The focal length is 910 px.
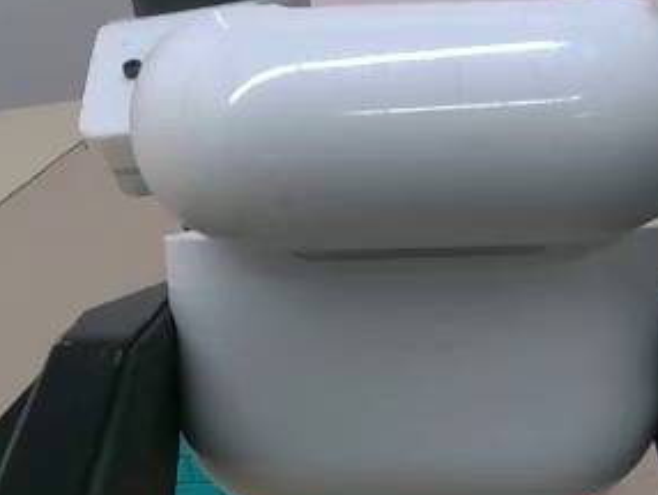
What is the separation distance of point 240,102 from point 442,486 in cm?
4.2

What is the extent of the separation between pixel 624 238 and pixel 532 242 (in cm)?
1.0

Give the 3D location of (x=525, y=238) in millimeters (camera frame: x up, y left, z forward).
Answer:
(1, -17, 77)

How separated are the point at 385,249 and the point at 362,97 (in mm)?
16

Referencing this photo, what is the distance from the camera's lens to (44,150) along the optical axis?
2.014 feet

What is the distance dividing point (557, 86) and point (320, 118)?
0.73 inches

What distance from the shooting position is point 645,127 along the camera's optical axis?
2.77 inches

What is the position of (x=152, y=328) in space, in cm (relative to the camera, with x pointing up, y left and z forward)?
(-0.8, 1.6, 8.5)

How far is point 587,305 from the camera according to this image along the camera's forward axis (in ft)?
0.273

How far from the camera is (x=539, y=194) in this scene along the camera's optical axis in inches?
2.86

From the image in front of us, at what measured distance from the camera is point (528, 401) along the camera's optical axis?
0.084 metres

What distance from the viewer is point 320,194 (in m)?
0.073

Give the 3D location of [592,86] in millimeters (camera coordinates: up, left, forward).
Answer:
(12, -20, 70)

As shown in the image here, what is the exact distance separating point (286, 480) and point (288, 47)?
0.138 feet

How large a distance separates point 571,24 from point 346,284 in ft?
0.100

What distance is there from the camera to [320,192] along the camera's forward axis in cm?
7.3

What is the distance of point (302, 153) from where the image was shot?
7.1 cm

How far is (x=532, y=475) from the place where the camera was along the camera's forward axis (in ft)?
0.279
